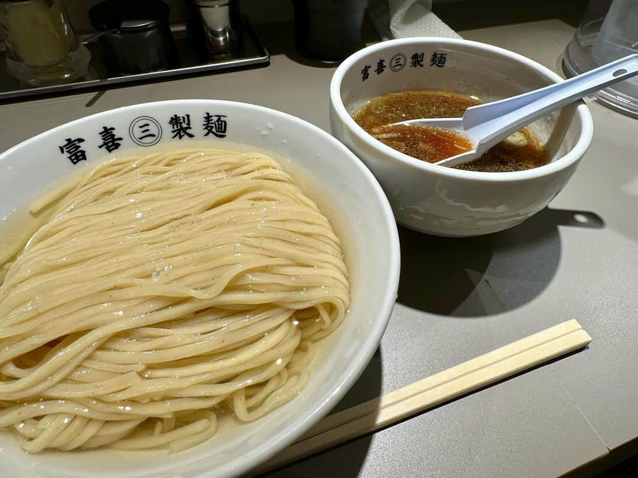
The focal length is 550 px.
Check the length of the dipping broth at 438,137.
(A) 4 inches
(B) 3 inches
(A)
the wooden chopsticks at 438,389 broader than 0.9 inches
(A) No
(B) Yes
(A)
